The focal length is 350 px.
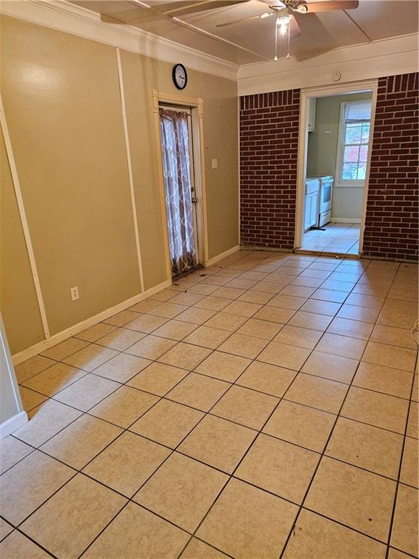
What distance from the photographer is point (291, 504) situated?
57.5 inches

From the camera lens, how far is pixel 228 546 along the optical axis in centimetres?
131

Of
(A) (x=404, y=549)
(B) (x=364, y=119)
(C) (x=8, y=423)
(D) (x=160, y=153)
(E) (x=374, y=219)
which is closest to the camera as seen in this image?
(A) (x=404, y=549)

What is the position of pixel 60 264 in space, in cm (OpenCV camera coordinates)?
(-119, -12, 279)

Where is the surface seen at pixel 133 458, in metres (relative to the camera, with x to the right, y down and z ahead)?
(-0.37, 0.88, 1.73)

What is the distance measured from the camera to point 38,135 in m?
2.50

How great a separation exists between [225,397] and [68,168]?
2.08 metres

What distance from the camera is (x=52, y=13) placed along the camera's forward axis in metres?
2.47

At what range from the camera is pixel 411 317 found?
3.03m

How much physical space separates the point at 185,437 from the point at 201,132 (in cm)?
358

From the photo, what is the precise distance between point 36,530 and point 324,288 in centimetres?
320

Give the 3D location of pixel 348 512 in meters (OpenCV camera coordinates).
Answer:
(0.57, 0.94, 1.42)

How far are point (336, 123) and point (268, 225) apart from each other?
2.85m

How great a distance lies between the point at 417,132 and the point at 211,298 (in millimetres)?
3111

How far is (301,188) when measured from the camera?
4992 millimetres

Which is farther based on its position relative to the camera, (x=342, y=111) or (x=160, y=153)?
(x=342, y=111)

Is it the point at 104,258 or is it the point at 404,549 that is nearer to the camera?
the point at 404,549

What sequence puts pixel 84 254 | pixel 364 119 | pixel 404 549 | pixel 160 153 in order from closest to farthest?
pixel 404 549, pixel 84 254, pixel 160 153, pixel 364 119

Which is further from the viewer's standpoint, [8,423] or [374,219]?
[374,219]

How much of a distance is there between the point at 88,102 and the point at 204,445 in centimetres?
268

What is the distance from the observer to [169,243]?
4.03m

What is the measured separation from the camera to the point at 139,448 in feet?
5.87

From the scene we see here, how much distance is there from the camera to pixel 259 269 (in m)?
4.56
